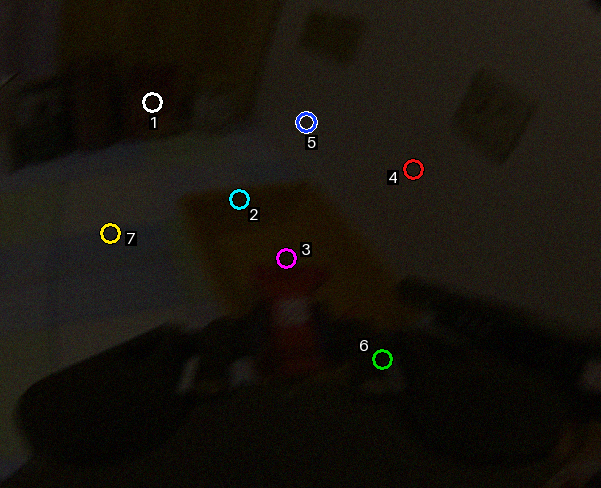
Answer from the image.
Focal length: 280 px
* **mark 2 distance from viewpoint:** 37.3 cm
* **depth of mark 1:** 45.8 cm
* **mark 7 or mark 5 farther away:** Mark 5
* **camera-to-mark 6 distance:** 7.5 cm
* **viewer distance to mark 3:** 34.8 cm
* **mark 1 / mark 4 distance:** 49.4 cm
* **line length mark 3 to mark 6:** 27.7 cm
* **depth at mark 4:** 36.1 cm
